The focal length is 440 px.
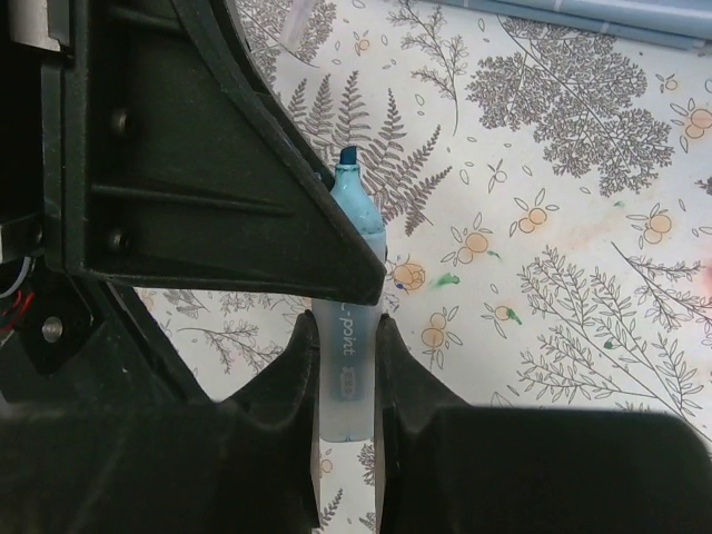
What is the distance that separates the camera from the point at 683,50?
0.770ft

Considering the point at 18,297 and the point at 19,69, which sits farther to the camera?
the point at 18,297

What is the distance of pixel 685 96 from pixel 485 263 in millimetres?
137

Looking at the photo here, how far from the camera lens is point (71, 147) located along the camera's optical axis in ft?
0.32

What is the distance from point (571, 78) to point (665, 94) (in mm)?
49

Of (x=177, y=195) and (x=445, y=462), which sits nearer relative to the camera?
(x=445, y=462)

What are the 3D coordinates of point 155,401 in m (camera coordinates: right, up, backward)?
(-0.145, -0.093, -0.312)

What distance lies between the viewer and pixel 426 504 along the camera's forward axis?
0.05 m

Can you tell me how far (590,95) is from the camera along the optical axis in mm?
246

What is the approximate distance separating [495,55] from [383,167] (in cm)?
9.6

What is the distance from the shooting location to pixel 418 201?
10.57 inches

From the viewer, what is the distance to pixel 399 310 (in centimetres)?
26.4

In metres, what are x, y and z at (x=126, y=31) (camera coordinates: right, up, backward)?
(-0.052, 0.055, -0.098)

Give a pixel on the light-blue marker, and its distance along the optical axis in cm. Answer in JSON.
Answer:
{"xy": [356, 223], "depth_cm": 12.8}

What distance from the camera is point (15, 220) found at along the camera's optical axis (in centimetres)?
9.4

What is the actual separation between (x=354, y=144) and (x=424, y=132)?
4.6 centimetres

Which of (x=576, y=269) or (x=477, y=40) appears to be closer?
(x=576, y=269)

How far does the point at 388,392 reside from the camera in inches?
3.34
